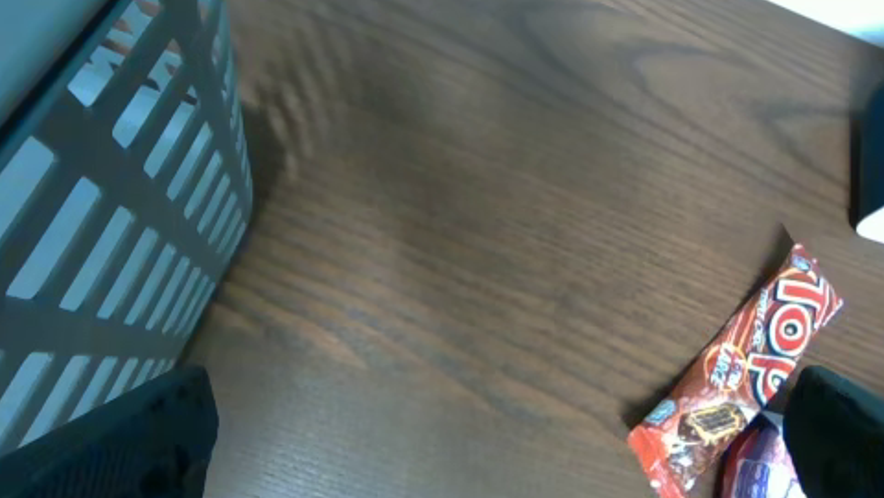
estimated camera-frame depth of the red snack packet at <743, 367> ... 347 mm.
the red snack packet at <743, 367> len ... 162 mm.
